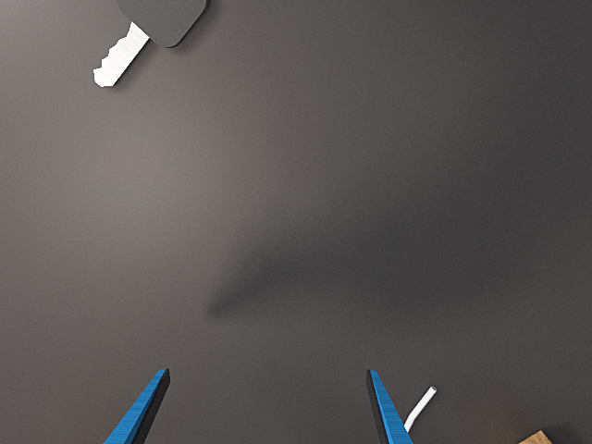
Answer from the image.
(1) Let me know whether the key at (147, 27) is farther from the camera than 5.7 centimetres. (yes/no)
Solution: yes
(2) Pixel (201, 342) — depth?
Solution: about 18.8 centimetres
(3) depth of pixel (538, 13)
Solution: about 14.7 centimetres
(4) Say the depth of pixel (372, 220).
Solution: about 17.1 centimetres
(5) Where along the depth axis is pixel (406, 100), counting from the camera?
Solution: about 15.5 centimetres
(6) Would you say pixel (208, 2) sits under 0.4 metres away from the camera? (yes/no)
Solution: yes
